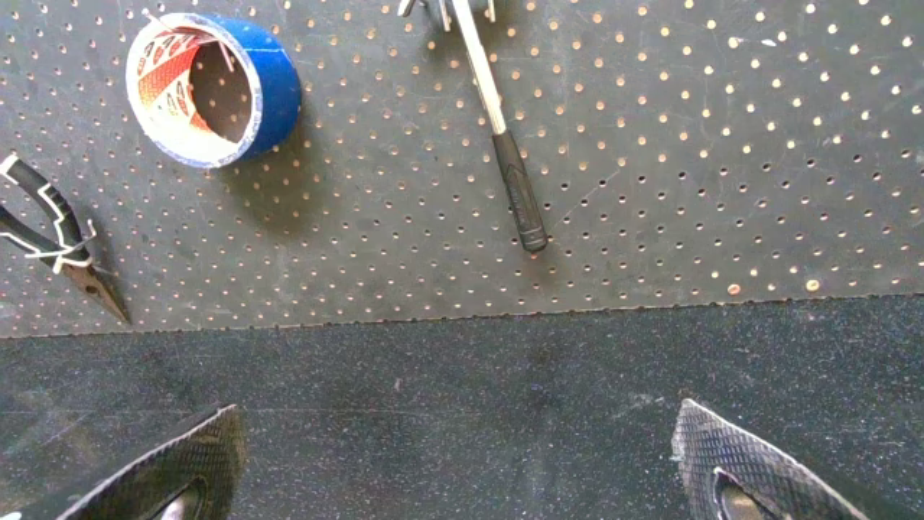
Seen from the wrist camera, the pegboard near (713, 117) is offset from the fingertips by 16 centimeters right.
For alignment with the hammer near (534, 239), the direction of travel is right.
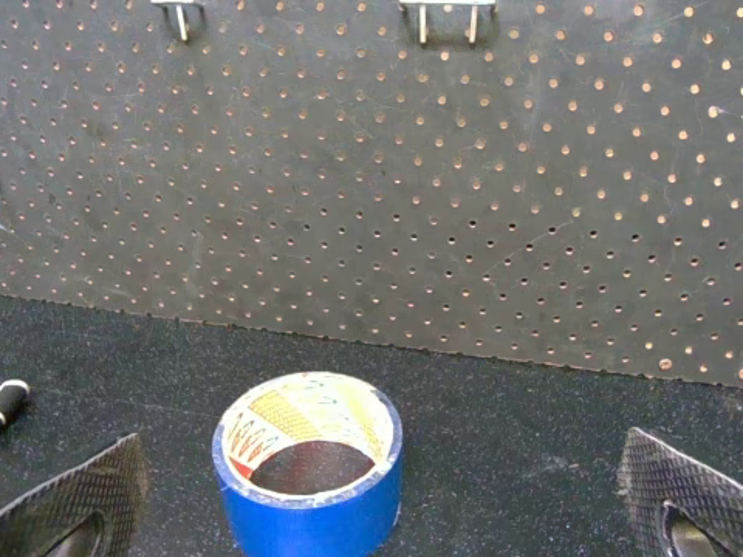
Seen from the wrist camera, the pegboard near (575, 192) is offset from the fingertips by 11 centimeters right.
For alignment with the blue tape roll near (333, 523), the direction of travel is left.
